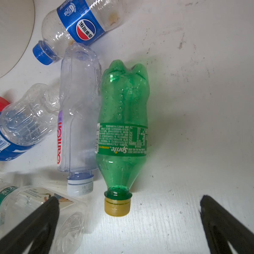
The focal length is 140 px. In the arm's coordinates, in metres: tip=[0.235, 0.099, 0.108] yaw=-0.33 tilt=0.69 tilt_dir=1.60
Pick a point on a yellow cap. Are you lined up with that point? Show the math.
Yellow cap: pixel (117, 207)
Spot straight below the gripper: (149, 177)
Gap right in the image ~ -0.028 m
Gap up in the image ~ -0.023 m
Image right, in the arm's axes = (cos(yaw), sin(yaw)) = (cos(-0.33), sin(-0.33)) = (0.946, -0.324)
Image up, in the arm's axes = (-sin(yaw), cos(yaw)) = (0.324, 0.946)
Move = gap right * image right + gap up * image up = -0.028 * (0.946, -0.324) + (-0.023) * (0.324, 0.946) = (-0.034, -0.013) m
New position = tip + move = (0.235, 0.099) + (-0.034, -0.013) = (0.201, 0.086) m
Length of the move = sqrt((-0.034)**2 + (-0.013)**2) = 0.036 m
Lined up (within 0.02 m)? 0.036 >= 0.02, so no
